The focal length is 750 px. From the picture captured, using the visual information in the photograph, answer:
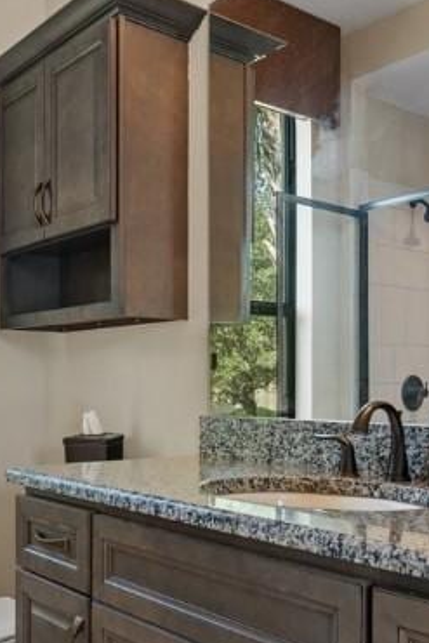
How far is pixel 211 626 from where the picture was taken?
108 centimetres

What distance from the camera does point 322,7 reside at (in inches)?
71.9

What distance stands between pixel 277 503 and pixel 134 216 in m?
0.97

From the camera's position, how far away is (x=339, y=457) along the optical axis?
1.60m

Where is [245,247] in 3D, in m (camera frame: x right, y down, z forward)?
(0.08, -0.19, 2.00)

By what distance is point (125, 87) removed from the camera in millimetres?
2067

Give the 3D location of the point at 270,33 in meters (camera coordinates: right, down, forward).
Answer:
(0.14, -0.71, 1.97)

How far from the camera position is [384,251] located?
1.64 meters

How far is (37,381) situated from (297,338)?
131 cm

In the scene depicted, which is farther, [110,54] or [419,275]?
[110,54]

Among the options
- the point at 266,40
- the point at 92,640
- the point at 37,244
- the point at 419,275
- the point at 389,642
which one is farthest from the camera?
the point at 37,244

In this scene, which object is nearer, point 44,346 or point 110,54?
point 110,54

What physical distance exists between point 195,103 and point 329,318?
0.80m

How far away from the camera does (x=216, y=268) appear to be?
2092 millimetres

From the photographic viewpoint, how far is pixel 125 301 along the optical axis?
2018mm

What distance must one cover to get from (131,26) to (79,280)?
0.87m

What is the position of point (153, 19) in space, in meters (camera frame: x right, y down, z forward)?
(-0.17, -0.80, 2.13)

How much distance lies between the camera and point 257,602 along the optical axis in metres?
1.01

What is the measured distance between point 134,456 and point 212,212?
793 mm

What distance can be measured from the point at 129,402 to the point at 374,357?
1.00 m

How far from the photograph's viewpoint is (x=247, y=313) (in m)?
1.98

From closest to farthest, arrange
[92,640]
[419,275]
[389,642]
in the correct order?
[389,642]
[92,640]
[419,275]

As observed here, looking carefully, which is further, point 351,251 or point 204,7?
point 204,7
